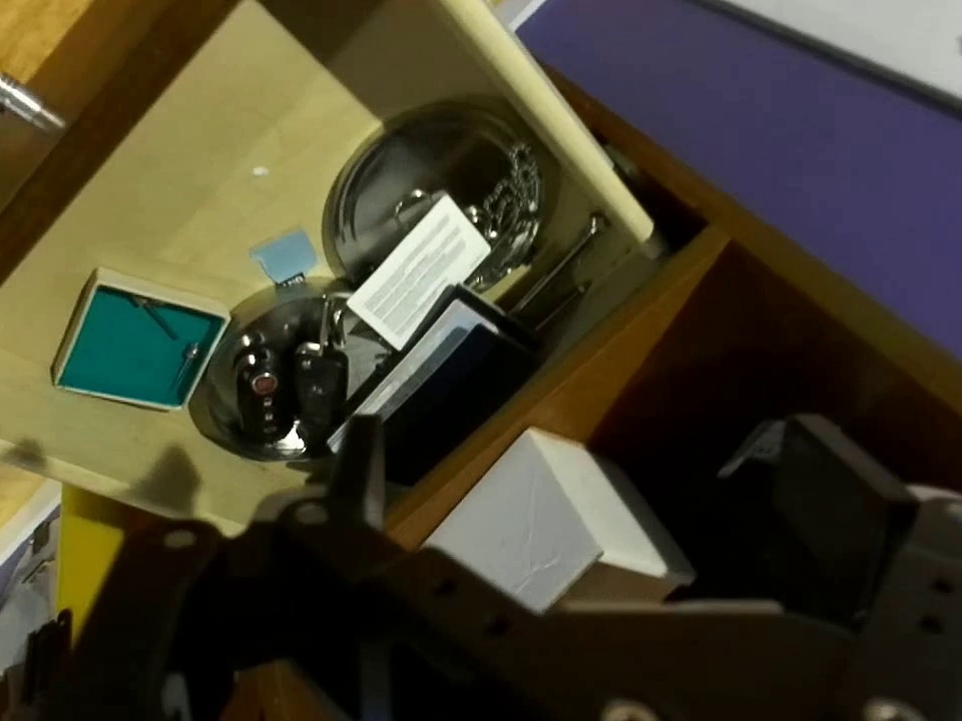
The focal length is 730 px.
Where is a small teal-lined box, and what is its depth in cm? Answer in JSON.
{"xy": [124, 364], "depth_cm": 41.0}
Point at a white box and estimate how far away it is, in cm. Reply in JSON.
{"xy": [551, 527], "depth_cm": 35.7}
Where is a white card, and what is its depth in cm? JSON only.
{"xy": [445, 248], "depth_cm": 43.3}
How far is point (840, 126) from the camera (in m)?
0.799
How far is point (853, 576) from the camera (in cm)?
13.2
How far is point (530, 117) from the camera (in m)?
0.335
